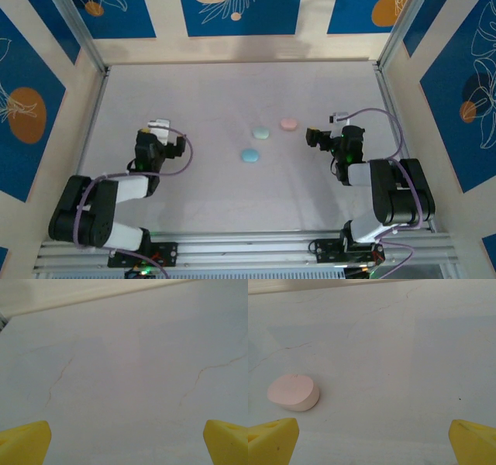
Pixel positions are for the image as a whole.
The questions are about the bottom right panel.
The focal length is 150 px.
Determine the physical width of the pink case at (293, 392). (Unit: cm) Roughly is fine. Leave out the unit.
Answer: 4
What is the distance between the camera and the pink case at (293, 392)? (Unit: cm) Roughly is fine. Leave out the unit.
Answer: 17
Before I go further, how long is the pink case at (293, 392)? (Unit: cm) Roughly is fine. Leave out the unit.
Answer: 6
